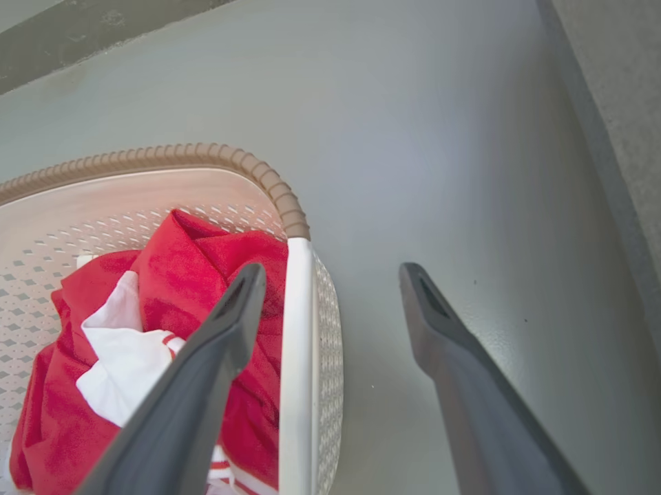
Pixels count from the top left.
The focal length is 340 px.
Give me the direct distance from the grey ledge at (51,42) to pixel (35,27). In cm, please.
It comes to 2.5 centimetres.
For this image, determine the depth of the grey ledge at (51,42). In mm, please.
That's 465 millimetres.
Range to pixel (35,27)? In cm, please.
44.9 centimetres from the camera.
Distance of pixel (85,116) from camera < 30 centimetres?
No
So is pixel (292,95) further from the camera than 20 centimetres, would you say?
Yes
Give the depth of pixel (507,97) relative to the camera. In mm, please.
I'd estimate 291 millimetres.
